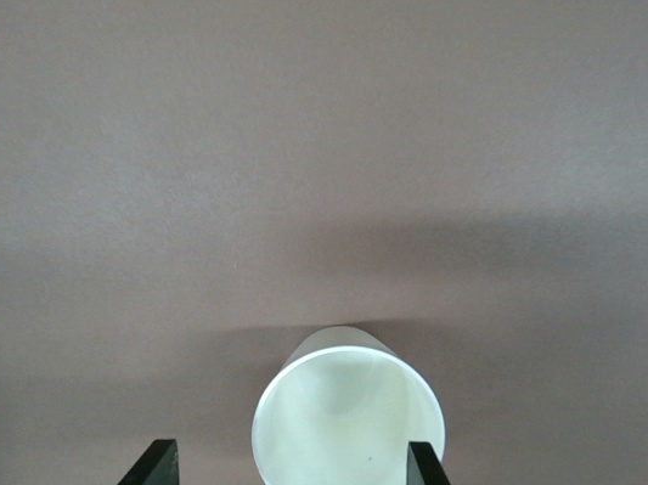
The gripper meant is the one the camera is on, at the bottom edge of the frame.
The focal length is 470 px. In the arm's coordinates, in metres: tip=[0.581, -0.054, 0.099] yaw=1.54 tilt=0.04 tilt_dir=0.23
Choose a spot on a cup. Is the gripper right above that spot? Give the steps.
Cup: pixel (345, 405)
Going straight down, the gripper lands at: (301, 382)
Error right in the picture ≈ 0.025 m
Error up in the picture ≈ -0.014 m
Picture right, in the arm's axes = (cos(yaw), sin(yaw)) = (cos(1.54), sin(1.54)) = (0.031, 1.000)
Picture up, in the arm's axes = (-sin(yaw), cos(yaw)) = (-1.000, 0.031)
Move = error right * picture right + error up * picture up = 0.025 * (0.031, 1.000) + (-0.014) * (-1.000, 0.031) = (0.015, 0.025) m
Target = tip + move = (0.581, -0.054) + (0.015, 0.025) = (0.596, -0.029) m
Length of the move = sqrt(0.015^2 + 0.025^2) = 0.029 m
Lined up (within 0.02 m)? 0.029 >= 0.02, so no
